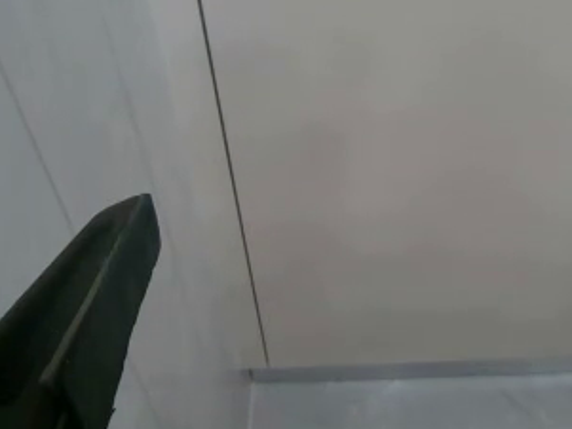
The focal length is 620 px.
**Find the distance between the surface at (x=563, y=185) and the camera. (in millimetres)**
That's 520 millimetres.

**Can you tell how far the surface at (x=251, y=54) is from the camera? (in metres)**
Close to 0.462 metres.

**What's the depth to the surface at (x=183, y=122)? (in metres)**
Depth: 0.517 metres.

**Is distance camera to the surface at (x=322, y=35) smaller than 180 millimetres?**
no

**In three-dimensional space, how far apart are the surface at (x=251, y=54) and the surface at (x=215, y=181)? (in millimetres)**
About 132 millimetres, straight-line.

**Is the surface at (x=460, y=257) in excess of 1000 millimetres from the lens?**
no

